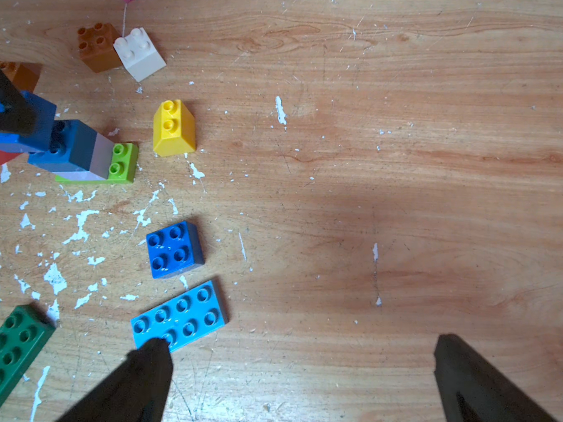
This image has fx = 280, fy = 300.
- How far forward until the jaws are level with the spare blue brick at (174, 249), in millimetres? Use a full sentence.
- The forward offset of the spare blue brick at (174, 249) from the gripper's fingertips along the gripper's pointing direction is 105 mm.
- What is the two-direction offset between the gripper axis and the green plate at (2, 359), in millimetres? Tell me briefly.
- You'd move 214 mm to the left and 101 mm down.
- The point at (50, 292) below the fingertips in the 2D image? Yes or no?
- No.
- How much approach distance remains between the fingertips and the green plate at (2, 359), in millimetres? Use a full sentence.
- Along the gripper's pointing direction, the green plate at (2, 359) lies ahead of the fingertips by 64 mm.
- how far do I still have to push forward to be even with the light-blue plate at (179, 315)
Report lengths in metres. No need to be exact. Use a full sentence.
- Only counting the approach direction, the light-blue plate at (179, 315) is forward of the fingertip plane by 0.08 m.
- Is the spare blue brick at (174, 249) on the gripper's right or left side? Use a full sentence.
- The spare blue brick at (174, 249) lies to the gripper's left.
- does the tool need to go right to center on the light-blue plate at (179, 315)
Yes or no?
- no
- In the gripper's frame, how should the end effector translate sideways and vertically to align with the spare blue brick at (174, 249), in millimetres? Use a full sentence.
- It's 96 mm to the left and 41 mm down in the gripper's frame.
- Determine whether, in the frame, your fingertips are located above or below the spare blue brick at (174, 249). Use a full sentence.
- The fingertips appear below the spare blue brick at (174, 249) in the frame.
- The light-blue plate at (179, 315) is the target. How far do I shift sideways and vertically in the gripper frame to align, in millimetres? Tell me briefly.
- Move 91 mm to the left and 79 mm down.
